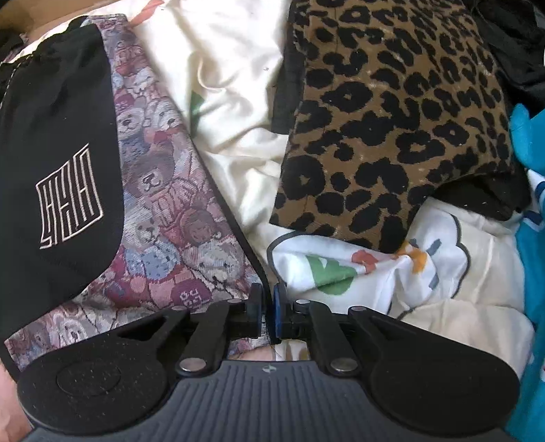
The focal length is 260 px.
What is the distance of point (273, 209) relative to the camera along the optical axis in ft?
0.515

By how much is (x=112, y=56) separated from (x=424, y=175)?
1.002ft

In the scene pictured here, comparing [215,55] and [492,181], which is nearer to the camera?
[492,181]

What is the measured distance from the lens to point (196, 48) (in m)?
0.199

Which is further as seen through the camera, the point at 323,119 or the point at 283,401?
the point at 323,119

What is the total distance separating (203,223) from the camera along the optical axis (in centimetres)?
16.4

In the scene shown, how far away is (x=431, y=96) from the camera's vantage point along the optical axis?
0.142 m

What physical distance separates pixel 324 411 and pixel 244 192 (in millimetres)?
150

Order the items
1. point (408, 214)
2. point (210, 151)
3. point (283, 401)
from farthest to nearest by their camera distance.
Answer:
point (210, 151) > point (408, 214) > point (283, 401)

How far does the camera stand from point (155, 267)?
156 millimetres

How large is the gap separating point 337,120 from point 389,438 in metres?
0.165

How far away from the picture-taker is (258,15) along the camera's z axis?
198 millimetres

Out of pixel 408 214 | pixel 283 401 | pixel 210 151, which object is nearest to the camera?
pixel 283 401

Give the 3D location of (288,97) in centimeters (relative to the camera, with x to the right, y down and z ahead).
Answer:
(1.2, -9.6, 18.5)

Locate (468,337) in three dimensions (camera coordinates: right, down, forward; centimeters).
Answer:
(17.3, 10.1, 16.1)

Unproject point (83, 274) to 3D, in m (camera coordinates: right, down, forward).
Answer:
(-0.144, 0.039, 0.156)

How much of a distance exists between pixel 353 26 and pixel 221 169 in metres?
0.140

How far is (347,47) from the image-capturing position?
137 millimetres

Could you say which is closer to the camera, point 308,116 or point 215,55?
point 308,116

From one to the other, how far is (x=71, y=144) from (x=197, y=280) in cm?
17.5

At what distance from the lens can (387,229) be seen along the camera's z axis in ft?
0.496

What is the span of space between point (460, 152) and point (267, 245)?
152 millimetres

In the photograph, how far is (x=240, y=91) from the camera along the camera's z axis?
190 millimetres
